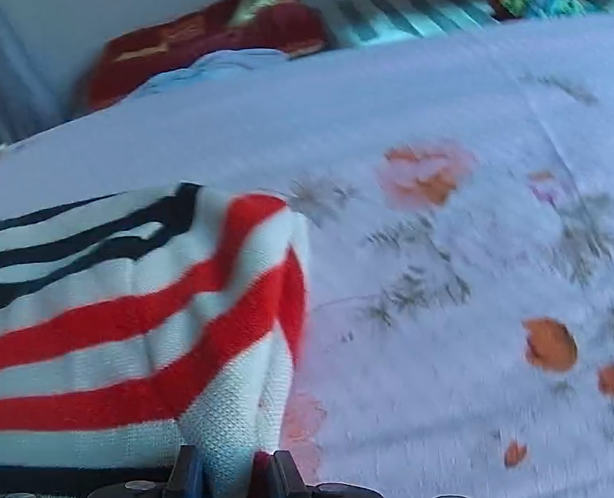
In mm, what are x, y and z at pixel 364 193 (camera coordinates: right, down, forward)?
(29, -29, 277)

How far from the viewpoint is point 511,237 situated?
22.9 centimetres

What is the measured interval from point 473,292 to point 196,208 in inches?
4.69

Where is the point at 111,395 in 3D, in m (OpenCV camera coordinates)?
(-0.060, 0.044, 0.155)

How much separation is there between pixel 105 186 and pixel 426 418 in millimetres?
276

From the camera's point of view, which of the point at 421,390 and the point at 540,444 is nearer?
the point at 540,444

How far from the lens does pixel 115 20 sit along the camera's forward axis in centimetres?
161.0

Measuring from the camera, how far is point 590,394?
6.34 inches

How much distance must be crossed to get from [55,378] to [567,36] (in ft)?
1.416

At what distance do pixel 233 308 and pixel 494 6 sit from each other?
1.404 m

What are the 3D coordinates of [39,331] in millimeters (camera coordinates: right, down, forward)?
(-101, 29, 187)

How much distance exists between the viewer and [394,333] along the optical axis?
0.202 m

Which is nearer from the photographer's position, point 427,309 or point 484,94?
point 427,309

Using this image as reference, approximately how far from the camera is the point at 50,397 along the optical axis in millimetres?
159

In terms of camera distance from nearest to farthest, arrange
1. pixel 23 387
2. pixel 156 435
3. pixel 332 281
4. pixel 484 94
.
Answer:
pixel 156 435 → pixel 23 387 → pixel 332 281 → pixel 484 94

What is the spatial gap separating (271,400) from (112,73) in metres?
1.345

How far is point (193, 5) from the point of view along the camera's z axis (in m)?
1.613

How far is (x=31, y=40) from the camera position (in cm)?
160.4

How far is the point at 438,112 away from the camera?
0.327 meters

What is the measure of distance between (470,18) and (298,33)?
44.4 cm

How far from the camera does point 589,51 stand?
358mm

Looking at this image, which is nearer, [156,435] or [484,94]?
[156,435]

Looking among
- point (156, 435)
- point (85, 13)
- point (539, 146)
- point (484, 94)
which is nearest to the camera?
point (156, 435)
